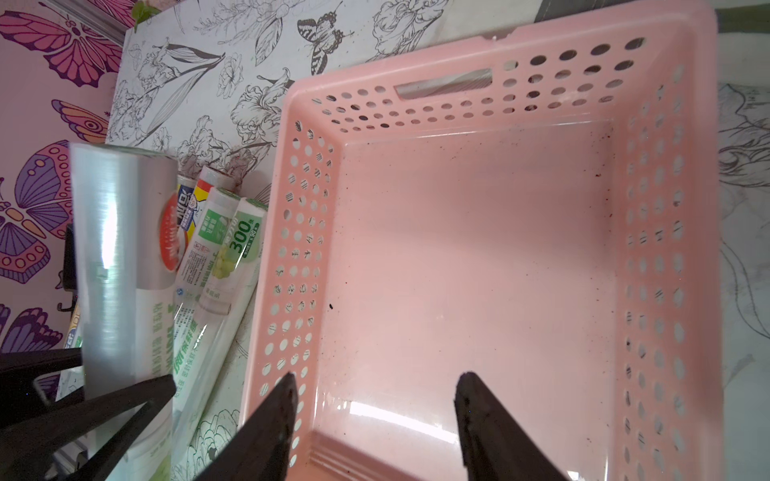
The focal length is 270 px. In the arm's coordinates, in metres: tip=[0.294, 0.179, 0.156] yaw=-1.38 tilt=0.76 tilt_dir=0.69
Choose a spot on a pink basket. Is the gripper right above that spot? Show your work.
Pink basket: at (493, 201)
Spot straight below the gripper: (451, 334)
Error right in the picture ≈ 0.039 m
Error up in the picture ≈ 0.100 m
Picture right, in the arm's axes = (cos(yaw), sin(yaw)) = (cos(-1.38), sin(-1.38)) = (0.190, -0.982)
Picture up, in the arm's axes = (-sin(yaw), cos(yaw)) = (0.982, 0.190)
Move = error right × picture right + error up × picture up = 0.039 × (0.190, -0.982) + 0.100 × (0.982, 0.190) = (0.106, -0.019) m
Target = tip + move = (0.294, 0.179) + (0.106, -0.019) = (0.400, 0.160) m
Length of the move = √(0.106² + (-0.019)²) = 0.108 m
Lined up (within 0.02 m)? 0.108 ≥ 0.02, so no
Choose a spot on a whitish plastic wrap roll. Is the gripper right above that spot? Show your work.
Whitish plastic wrap roll: at (124, 181)
Spot straight below the gripper: (451, 334)
Error right in the picture ≈ -0.135 m
Error up in the picture ≈ 0.083 m
Picture right, in the arm's axes = (cos(yaw), sin(yaw)) = (cos(-1.38), sin(-1.38)) = (0.190, -0.982)
Picture up, in the arm's axes = (-sin(yaw), cos(yaw)) = (0.982, 0.190)
Move = error right × picture right + error up × picture up = -0.135 × (0.190, -0.982) + 0.083 × (0.982, 0.190) = (0.056, 0.148) m
Target = tip + move = (0.294, 0.179) + (0.056, 0.148) = (0.350, 0.327) m
Length of the move = √(0.056² + 0.148²) = 0.158 m
Lined up (within 0.02 m)? 0.158 ≥ 0.02, so no
